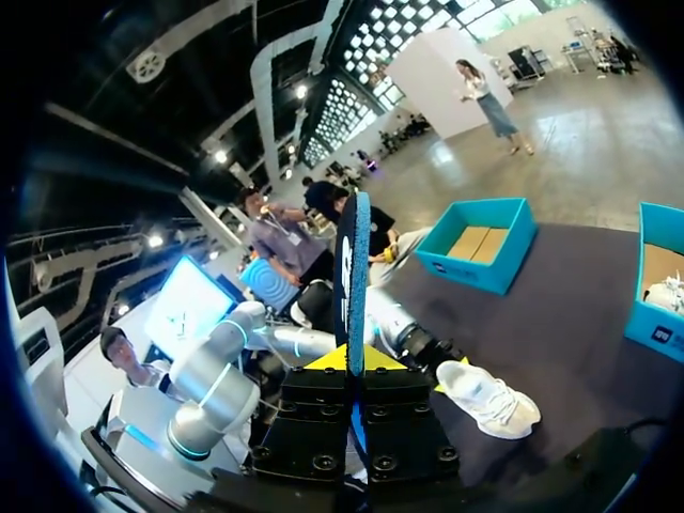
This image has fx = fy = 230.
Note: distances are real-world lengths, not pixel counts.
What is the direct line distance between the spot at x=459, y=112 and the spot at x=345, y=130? approximately 4.01 m
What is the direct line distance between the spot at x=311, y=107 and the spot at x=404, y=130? approximately 3.34 m
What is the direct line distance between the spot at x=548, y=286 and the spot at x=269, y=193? approximately 7.78 m
